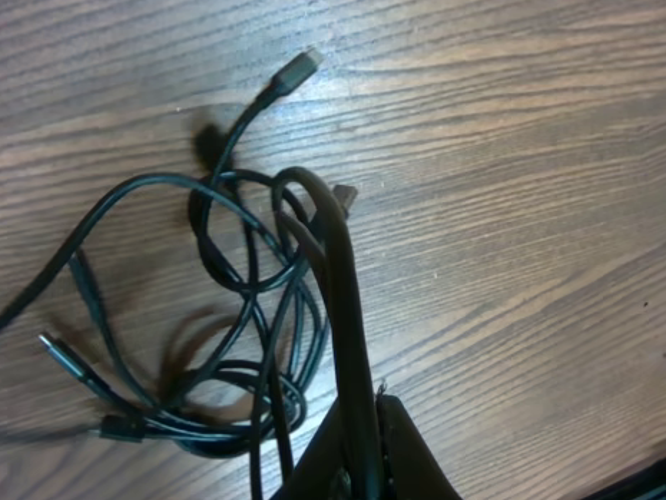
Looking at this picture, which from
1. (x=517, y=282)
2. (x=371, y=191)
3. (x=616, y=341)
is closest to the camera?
(x=371, y=191)

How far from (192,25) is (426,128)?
0.14 m

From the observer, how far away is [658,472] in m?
0.38

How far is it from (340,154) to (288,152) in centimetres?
2.9

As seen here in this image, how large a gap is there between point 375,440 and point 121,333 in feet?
0.76

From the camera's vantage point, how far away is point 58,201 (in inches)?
9.59

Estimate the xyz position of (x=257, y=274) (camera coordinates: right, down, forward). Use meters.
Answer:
(-0.042, 0.014, 0.271)

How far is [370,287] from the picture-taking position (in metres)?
0.29

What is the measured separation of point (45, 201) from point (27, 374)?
9.4 centimetres

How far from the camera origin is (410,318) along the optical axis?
0.979 ft

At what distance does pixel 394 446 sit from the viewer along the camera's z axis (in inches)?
2.71

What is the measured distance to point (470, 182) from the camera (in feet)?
0.93

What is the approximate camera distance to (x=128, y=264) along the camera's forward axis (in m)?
0.26

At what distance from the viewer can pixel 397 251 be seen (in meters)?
0.29

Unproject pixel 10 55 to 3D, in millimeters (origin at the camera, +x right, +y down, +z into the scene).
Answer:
(-146, -89, 226)

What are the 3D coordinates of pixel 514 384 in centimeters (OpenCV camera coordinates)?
(13.3, 9.8, 32.8)

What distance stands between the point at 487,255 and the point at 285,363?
14.6cm

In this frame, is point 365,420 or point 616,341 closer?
point 365,420

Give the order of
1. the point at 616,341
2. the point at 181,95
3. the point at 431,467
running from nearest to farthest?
the point at 431,467 → the point at 181,95 → the point at 616,341

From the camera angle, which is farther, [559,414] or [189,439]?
[559,414]

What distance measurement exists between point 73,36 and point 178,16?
0.05 meters

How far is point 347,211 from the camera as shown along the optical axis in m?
0.27
